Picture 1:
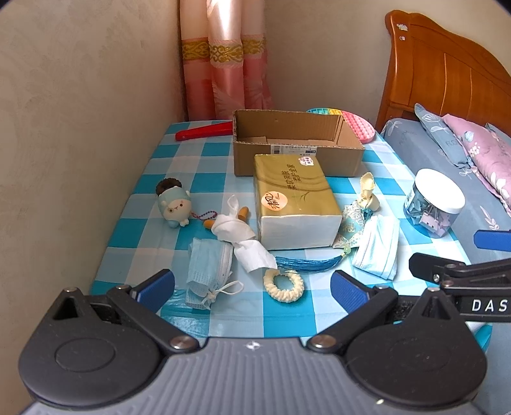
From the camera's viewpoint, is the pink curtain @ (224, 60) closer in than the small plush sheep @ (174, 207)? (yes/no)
no
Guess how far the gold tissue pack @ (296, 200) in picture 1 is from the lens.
~27.7 centimeters
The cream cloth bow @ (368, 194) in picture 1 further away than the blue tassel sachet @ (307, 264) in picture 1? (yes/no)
yes
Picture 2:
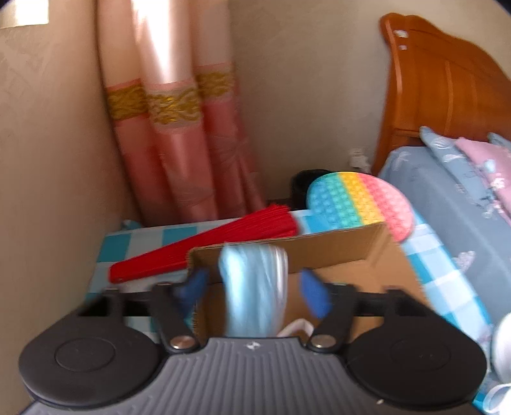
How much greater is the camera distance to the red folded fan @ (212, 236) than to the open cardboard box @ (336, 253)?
~5.2 centimeters
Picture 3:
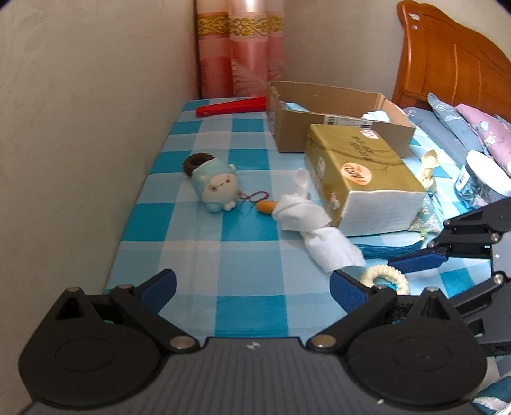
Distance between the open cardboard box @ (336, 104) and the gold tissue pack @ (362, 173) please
~27.0 centimeters
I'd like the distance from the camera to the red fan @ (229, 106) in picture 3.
~44.5 centimeters
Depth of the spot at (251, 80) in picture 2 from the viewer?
~85.6 centimeters
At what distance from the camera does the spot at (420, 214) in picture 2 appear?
~74.8 centimeters
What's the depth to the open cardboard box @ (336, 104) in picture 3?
~41.3 centimeters
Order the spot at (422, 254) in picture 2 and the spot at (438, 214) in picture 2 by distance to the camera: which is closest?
the spot at (422, 254) in picture 2
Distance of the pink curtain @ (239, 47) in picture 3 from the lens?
~49.3 centimeters
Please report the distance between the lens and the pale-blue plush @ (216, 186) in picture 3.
~23.3 centimeters
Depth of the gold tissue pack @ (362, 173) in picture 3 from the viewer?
~20.6 centimeters
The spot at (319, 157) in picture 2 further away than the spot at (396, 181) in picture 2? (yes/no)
yes
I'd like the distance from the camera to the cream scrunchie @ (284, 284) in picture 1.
~26.4 centimeters
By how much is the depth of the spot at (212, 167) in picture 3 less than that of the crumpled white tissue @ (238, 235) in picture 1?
3.6 centimeters
